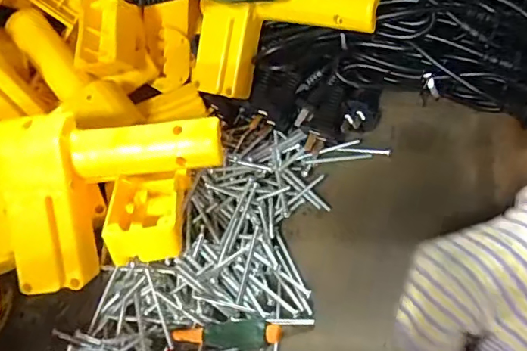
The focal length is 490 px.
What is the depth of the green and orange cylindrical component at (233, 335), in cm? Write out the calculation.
Opposite edges: (175, 341), (282, 330)
True size ≈ 7.1 cm
Size in pixels = √((282 − 175)² + (341 − 330)²) = 108 px
Distance = focal length × true size / size in pixels = 490 × 7.1 / 108 = 32.2 cm
